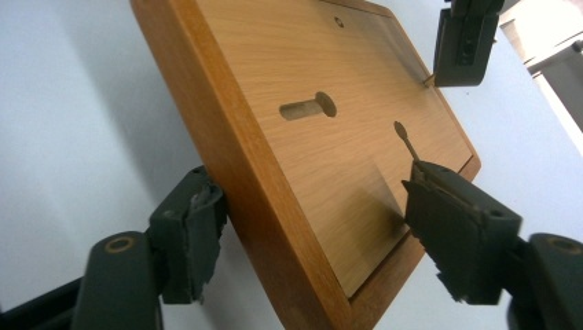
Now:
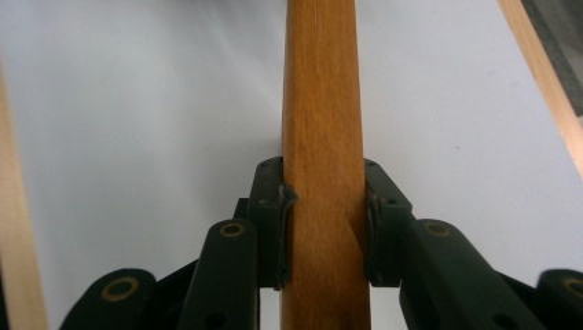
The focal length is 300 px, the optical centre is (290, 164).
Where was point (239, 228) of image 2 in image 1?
on the gripper
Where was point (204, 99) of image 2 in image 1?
[123, 13]
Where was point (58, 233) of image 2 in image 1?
out of view
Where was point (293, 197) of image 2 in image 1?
on the gripper
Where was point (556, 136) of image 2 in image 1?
[530, 79]
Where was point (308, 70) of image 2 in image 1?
moved
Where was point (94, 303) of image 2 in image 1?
on the gripper
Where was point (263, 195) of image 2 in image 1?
on the gripper
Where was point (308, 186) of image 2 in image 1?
moved
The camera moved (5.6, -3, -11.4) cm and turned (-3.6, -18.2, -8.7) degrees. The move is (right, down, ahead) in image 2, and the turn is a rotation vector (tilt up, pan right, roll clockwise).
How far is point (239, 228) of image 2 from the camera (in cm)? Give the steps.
Match in image 1: it moves with the camera, so can't triangulate
Depth ≈ 7.4 cm
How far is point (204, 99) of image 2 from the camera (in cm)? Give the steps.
Match in image 1: (123, 13)
Lens distortion: small
With the camera's turn undone = (123, 13) rotated by (3.6, 18.2, 8.7) degrees = (252, -10)
Disparity in y = -10 - 99 = -109 px
Pixels from centre = -10 - 164 = -174 px
Depth = (focal length × move down - pixels from centre × move ahead) / disparity = (300 × (-3) - (-174) × (-11.4)) / (-109) = (-900 - 1983.6) / (-109) = -2883.6 / (-109) = 26.5 cm
